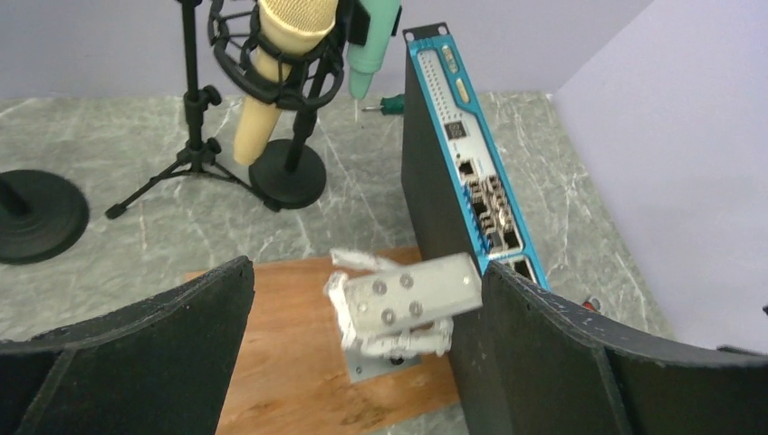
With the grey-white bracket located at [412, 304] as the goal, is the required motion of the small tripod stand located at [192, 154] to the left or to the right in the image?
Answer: right
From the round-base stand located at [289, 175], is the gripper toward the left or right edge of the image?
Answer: right
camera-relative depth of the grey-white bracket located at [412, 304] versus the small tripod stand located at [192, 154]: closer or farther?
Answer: closer
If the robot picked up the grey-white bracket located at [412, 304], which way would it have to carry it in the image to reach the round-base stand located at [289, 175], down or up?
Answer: up
